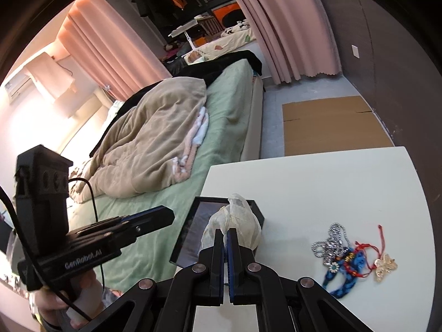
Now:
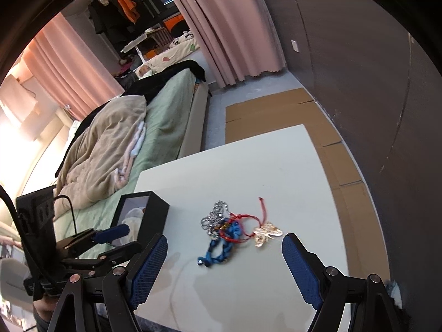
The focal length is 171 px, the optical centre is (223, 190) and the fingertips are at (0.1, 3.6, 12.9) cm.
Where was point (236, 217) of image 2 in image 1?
[360, 246]
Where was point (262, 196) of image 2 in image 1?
[380, 224]
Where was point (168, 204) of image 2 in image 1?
[263, 217]
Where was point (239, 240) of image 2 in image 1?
[363, 275]
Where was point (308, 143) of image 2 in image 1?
[411, 168]
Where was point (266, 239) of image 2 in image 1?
[384, 273]
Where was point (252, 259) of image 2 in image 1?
[371, 294]
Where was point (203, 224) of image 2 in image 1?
[316, 250]
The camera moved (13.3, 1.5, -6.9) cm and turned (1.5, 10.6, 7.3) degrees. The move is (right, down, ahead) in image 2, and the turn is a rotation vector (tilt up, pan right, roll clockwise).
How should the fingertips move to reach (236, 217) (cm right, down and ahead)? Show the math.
In image 1: (360, 246)
Lens distortion: too large to triangulate
Estimated depth ≈ 25.2 cm
Right of the camera = (x − centre x) × depth ÷ focal length = (236 − 223) × 25.2 ÷ 171 = 1.9 cm
Down from the camera = (y − centre y) × depth ÷ focal length = (217 − 190) × 25.2 ÷ 171 = 4.0 cm
Offset = (right, down, depth) − fingertips = (1.9, 4.0, 25.2) − (0.1, 3.6, 12.9) = (1.8, 0.4, 12.3) cm
Between the fingers? no
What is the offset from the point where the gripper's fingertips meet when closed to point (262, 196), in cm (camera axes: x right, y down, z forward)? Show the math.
In image 1: (380, 224)
Lens distortion: too large to triangulate
Estimated depth ≈ 26.7 cm
Right of the camera = (x − centre x) × depth ÷ focal length = (262 − 223) × 26.7 ÷ 171 = 6.1 cm
Down from the camera = (y − centre y) × depth ÷ focal length = (196 − 190) × 26.7 ÷ 171 = 0.9 cm
Offset = (right, down, depth) − fingertips = (6.1, 0.9, 26.7) − (0.1, 3.6, 12.9) = (6.0, -2.7, 13.8) cm
Between the fingers? no
